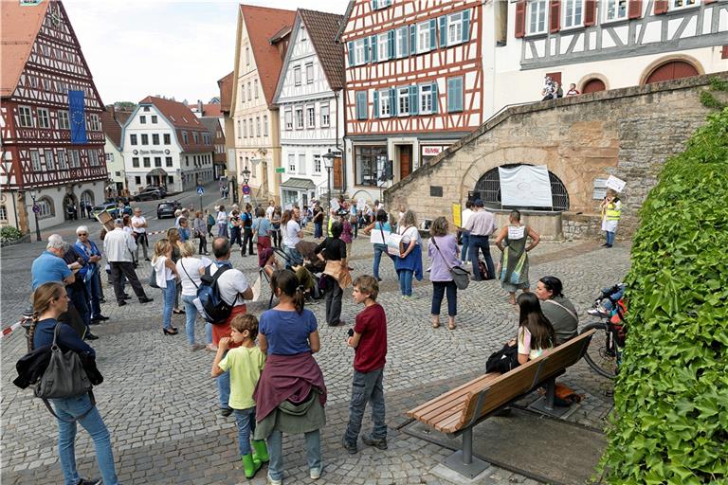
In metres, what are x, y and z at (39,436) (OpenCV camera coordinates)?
(-3.52, 2.10, 5.84)

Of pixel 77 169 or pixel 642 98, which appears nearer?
pixel 642 98

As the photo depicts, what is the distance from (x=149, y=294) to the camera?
495 inches

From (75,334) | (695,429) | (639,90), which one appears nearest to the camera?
(695,429)

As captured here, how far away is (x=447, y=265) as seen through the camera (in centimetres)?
841

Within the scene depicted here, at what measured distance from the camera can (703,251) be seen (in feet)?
9.91

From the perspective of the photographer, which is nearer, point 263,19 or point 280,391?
point 280,391

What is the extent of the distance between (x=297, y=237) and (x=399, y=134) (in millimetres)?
16045

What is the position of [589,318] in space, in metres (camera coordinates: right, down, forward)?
(3.70, 1.25, 8.85)

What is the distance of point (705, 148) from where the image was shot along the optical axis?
5465 mm

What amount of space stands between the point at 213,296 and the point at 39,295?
6.52 feet

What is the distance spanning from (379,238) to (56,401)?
312 inches

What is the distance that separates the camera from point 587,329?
253 inches

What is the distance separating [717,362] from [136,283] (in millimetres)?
10920

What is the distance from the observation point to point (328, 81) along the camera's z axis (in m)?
31.5

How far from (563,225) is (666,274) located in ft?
47.6

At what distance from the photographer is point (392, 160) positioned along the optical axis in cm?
2756

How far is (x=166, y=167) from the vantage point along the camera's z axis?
2709 inches

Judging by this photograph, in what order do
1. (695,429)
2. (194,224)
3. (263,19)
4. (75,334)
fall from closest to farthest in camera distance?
(695,429) < (75,334) < (194,224) < (263,19)

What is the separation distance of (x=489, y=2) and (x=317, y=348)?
67.2 ft

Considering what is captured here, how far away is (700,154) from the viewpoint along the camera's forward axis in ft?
17.1

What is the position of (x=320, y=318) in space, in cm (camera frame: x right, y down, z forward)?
(-77, 137, 967)

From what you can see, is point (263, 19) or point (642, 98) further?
point (263, 19)
